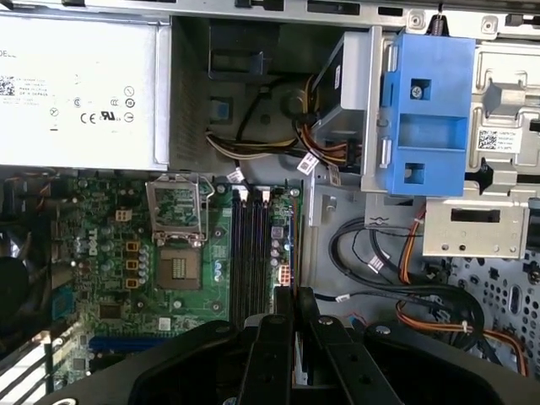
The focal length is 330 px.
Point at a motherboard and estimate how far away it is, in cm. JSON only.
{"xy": [158, 251], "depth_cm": 32.6}
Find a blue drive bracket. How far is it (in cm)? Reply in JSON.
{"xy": [428, 89], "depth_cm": 17.2}
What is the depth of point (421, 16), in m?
0.170
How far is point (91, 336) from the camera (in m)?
0.332
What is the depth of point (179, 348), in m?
0.096
